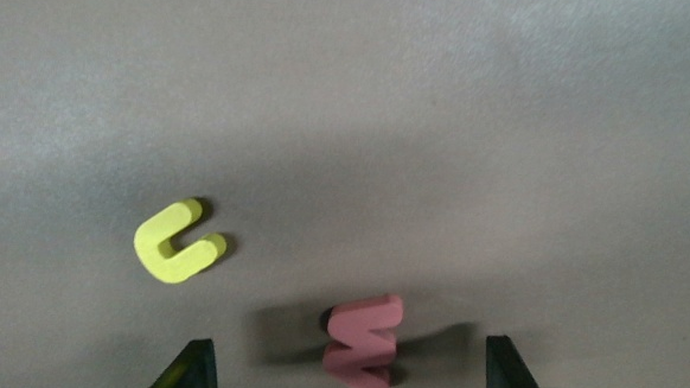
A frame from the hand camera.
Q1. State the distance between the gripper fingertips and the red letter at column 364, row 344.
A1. approx. 0.4 in

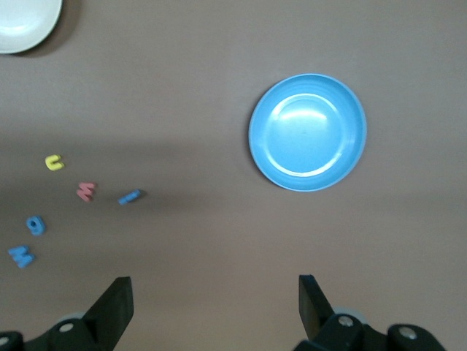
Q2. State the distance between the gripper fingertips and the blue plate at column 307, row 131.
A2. approx. 15.0 in

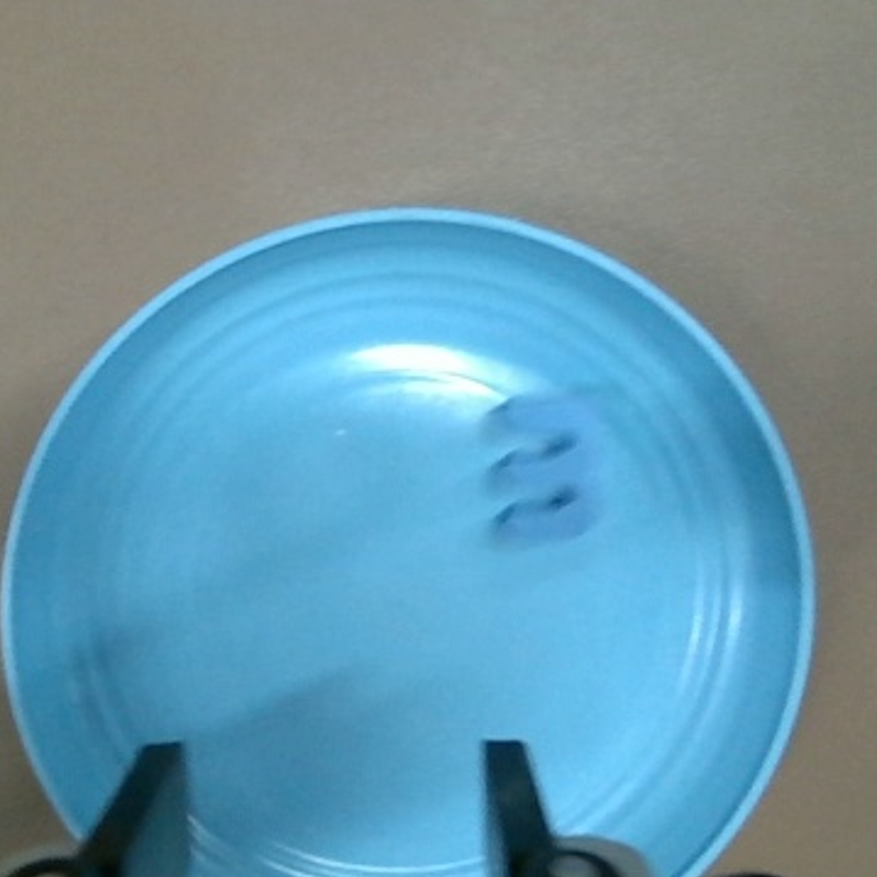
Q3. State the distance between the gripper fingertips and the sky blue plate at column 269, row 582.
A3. approx. 3.4 in

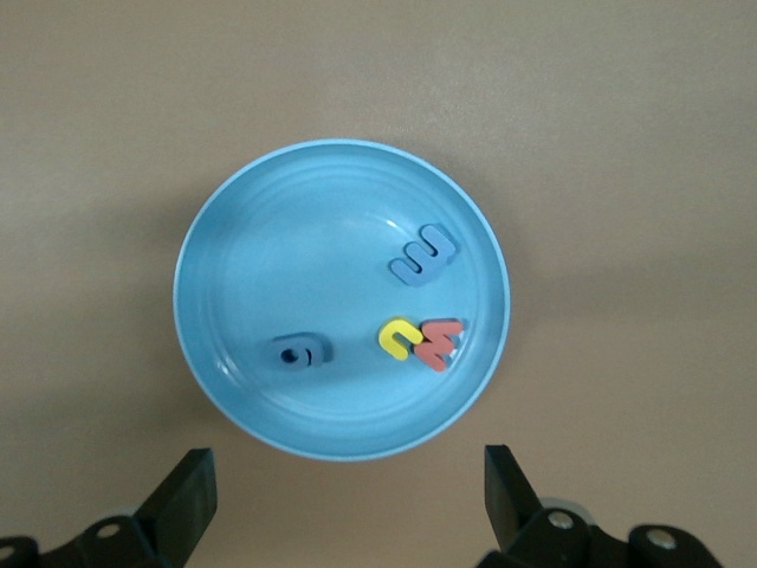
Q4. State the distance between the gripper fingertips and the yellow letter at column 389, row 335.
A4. approx. 5.0 in

